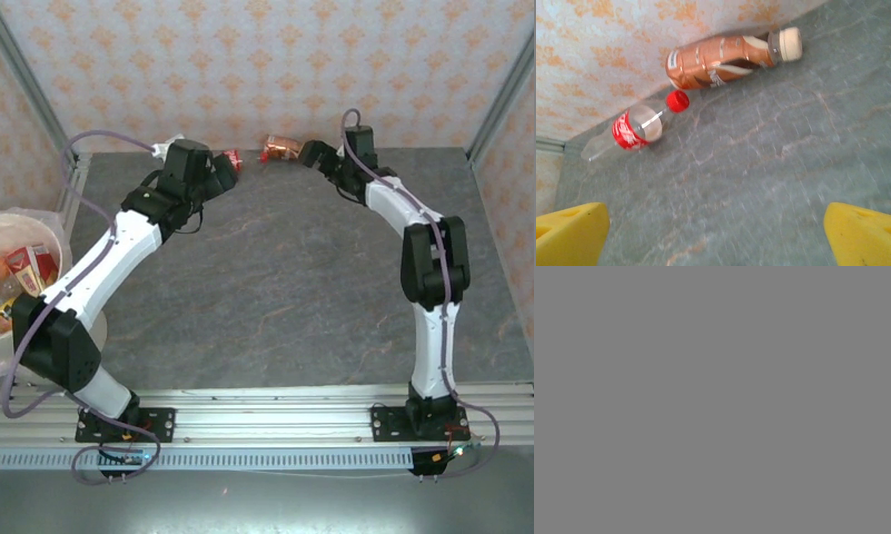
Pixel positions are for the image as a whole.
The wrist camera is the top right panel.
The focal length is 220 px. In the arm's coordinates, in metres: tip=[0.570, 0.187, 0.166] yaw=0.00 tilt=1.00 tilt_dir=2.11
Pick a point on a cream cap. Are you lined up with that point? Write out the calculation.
Cream cap: at (791, 44)
Spot straight below the gripper: (812, 211)
Offset right in the picture ≈ 0.013 m (measured in the arm's xy plane; from this camera angle, the point appears left of the landing spot)
Offset up in the picture ≈ 0.158 m
Picture right, in the arm's axes = (cos(yaw), sin(yaw)) = (cos(0.00), sin(0.00)) = (1.000, 0.000)
Picture up, in the arm's axes = (-sin(yaw), cos(yaw)) = (0.000, 1.000)
Move = offset right * picture right + offset up * picture up = 0.013 * (1.000, 0.000) + 0.158 * (0.000, 1.000) = (0.013, 0.158) m
Target = tip + move = (0.570, 0.187) + (0.013, 0.158) = (0.583, 0.345) m
Distance to move = sqrt(0.013^2 + 0.158^2) = 0.159 m
Lined up (within 0.02 m)? 0.159 >= 0.02, so no
